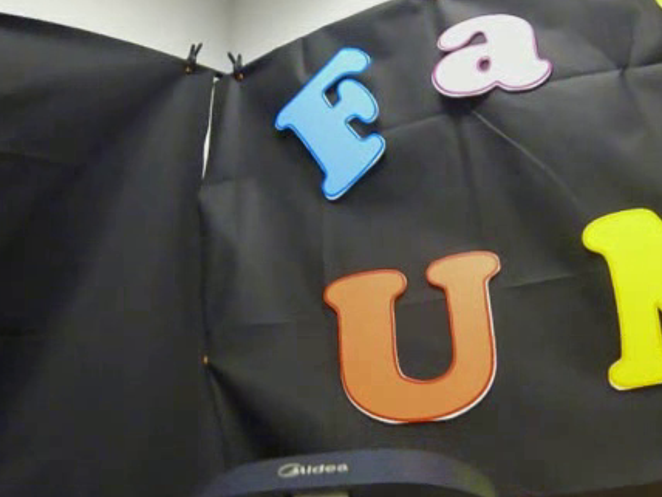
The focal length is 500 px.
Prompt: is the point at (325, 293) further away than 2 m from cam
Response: no

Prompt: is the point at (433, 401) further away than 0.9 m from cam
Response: no

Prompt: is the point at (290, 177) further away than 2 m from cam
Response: no

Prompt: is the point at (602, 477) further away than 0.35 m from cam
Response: yes

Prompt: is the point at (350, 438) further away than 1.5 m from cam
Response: no

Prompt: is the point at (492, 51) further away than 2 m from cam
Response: no

